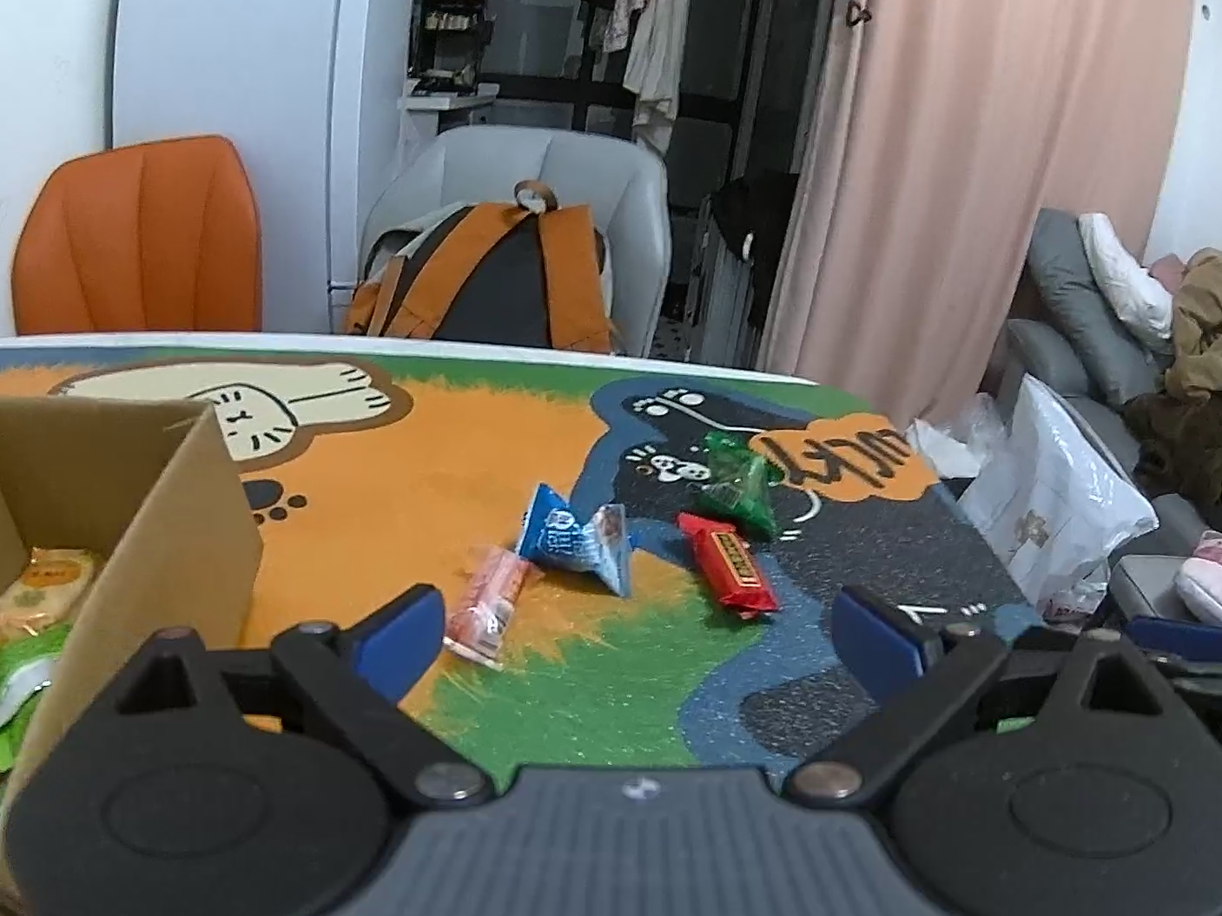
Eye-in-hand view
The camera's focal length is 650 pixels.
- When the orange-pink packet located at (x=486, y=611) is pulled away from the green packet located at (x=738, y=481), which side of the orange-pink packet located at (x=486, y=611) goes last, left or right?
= right
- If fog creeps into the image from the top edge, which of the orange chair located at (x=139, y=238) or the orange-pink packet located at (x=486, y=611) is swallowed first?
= the orange chair
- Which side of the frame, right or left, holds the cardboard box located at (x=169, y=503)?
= left
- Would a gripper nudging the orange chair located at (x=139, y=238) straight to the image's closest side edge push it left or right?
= left
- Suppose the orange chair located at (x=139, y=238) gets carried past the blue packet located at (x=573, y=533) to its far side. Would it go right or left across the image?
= right
